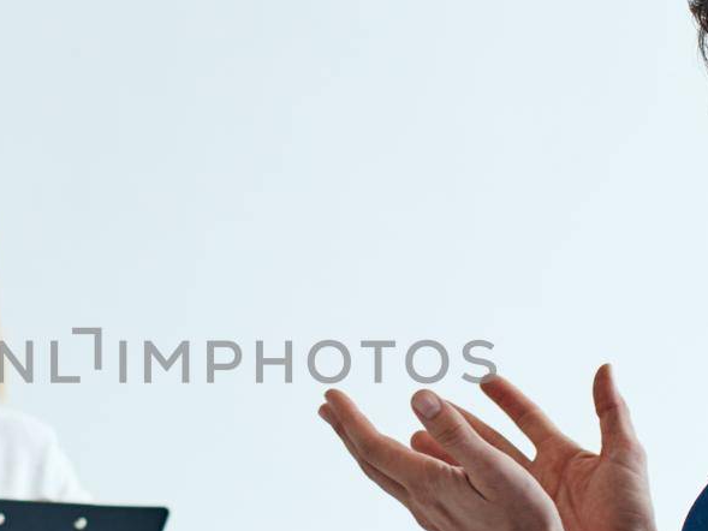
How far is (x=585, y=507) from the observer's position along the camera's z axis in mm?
1432

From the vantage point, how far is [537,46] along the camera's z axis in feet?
10.1

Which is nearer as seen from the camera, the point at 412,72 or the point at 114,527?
the point at 114,527

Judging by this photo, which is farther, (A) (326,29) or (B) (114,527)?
(A) (326,29)

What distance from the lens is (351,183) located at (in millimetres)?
3126

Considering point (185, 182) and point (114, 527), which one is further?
point (185, 182)

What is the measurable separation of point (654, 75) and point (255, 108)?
0.62 metres

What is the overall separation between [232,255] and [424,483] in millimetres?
1874

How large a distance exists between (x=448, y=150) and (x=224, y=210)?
372mm

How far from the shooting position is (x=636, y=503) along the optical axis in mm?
1405

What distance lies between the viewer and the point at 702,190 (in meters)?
3.07

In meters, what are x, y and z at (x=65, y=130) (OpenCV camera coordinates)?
(-0.47, -0.22, 3.17)

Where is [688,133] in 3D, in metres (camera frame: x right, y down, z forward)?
(0.51, -0.20, 3.07)

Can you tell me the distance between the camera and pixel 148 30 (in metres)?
3.15

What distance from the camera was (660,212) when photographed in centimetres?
307

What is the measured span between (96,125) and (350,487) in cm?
72

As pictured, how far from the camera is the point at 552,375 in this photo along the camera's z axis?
10.2ft

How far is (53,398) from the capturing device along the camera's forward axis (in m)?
3.25

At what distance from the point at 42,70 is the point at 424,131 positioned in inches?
24.7

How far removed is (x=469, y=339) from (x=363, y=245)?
0.22 metres

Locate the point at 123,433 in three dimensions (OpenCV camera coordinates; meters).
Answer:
(-0.38, 0.28, 3.24)
